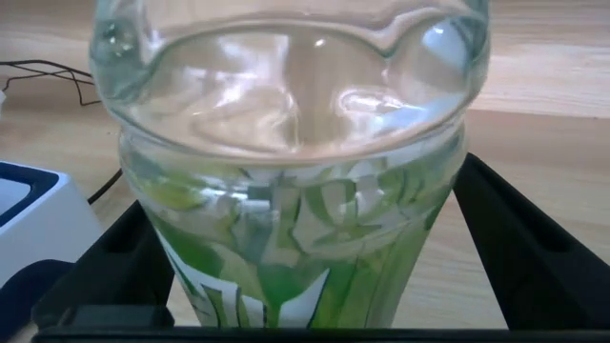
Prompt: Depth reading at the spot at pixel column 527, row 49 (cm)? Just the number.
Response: 36.3

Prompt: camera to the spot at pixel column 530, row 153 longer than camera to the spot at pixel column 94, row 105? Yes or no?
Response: No

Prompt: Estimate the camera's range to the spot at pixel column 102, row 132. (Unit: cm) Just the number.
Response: 41.5

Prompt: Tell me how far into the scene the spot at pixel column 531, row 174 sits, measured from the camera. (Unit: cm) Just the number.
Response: 29.6

